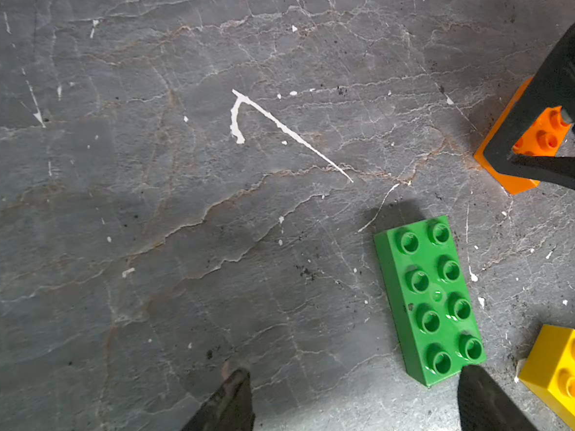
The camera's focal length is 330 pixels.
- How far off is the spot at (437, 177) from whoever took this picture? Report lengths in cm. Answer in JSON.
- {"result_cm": 16.4}
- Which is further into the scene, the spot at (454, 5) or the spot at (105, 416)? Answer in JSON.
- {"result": "spot at (454, 5)"}
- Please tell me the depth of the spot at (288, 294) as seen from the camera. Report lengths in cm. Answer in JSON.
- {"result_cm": 15.0}
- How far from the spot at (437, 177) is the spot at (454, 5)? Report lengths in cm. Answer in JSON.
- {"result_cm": 10.8}
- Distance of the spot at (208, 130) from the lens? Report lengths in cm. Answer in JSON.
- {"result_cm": 16.0}
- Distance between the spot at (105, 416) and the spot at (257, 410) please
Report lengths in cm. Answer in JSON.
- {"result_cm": 5.4}
